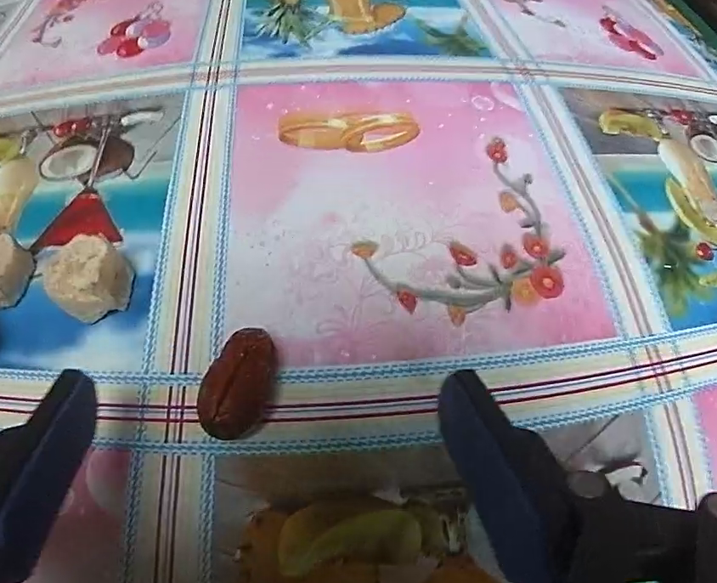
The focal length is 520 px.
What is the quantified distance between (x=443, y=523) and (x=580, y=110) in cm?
18.0

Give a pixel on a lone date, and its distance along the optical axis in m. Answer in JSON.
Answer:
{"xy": [237, 393], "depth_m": 0.120}

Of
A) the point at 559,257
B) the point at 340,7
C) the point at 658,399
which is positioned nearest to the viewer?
the point at 658,399

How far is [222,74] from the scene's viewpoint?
20.7 centimetres

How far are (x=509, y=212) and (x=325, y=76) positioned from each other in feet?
0.321

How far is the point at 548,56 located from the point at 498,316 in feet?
0.521

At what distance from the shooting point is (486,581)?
0.362 ft

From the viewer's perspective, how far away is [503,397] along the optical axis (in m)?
0.138

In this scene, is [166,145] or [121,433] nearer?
[121,433]

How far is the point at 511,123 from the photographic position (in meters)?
0.201

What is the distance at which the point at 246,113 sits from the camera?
0.635 ft

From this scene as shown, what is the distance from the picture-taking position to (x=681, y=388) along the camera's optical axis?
0.460 feet

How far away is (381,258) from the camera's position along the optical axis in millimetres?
160

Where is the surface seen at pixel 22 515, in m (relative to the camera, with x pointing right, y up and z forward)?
(-0.051, -0.037, 0.065)

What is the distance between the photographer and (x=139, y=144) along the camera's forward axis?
181mm

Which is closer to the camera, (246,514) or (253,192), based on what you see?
(246,514)

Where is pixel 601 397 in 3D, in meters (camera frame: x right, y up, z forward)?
(0.071, -0.031, 0.139)

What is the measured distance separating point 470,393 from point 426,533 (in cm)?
4.0
